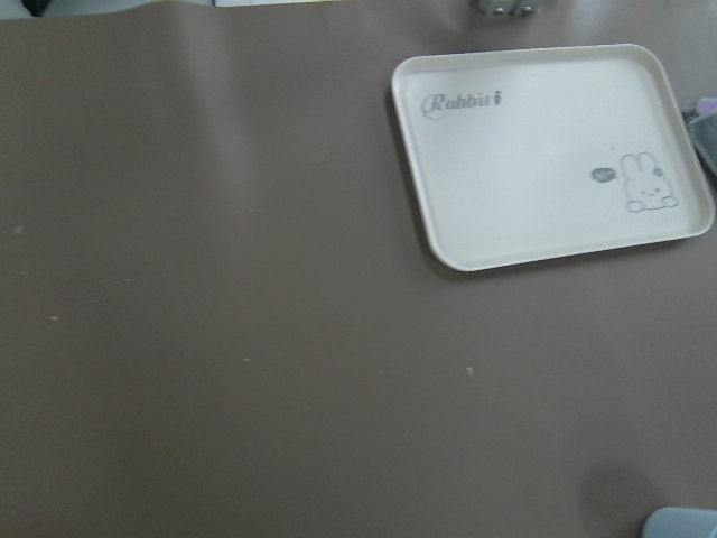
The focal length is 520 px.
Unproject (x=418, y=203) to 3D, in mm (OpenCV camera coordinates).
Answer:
(56, -64, 489)

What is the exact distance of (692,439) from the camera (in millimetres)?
476

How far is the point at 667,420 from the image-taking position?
47.7 centimetres

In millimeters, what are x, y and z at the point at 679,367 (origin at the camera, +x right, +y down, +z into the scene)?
(303, 90, 492)

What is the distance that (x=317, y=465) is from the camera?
0.421 meters

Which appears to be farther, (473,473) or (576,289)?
(576,289)

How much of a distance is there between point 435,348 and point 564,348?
12.2 centimetres

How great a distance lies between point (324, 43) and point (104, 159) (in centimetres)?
23.6

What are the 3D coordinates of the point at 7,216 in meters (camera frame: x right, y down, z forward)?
(-0.291, -0.046, 0.429)

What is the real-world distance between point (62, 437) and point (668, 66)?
27.49 inches

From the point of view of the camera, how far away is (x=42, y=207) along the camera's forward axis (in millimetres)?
436

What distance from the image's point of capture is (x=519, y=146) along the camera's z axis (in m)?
0.521

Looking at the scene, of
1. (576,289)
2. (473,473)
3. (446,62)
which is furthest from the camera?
(446,62)

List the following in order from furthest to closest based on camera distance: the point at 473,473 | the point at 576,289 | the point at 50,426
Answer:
the point at 576,289, the point at 473,473, the point at 50,426

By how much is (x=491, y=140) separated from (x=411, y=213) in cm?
11.6

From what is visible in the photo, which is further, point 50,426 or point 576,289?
point 576,289

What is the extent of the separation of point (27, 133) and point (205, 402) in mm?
279

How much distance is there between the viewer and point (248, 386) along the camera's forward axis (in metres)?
0.427

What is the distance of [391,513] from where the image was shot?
1.380 feet

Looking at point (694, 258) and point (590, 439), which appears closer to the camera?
point (590, 439)

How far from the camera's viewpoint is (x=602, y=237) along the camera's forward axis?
1.671 ft

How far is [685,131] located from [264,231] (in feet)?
1.487

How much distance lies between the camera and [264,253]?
45.6cm
